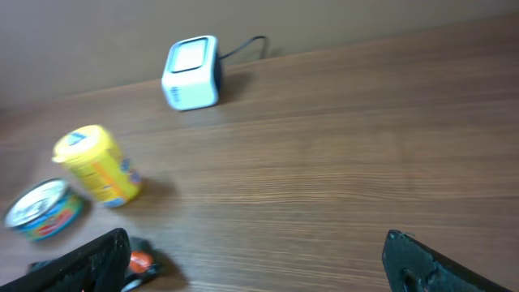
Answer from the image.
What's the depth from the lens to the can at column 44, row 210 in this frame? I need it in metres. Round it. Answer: roughly 0.30 m
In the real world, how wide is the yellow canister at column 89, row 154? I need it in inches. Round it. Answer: roughly 2 in
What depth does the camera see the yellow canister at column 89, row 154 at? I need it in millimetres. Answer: roughly 275 mm
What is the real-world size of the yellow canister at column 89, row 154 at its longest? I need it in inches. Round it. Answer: roughly 4 in
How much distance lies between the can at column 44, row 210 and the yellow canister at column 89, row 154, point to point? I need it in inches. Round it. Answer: roughly 4 in
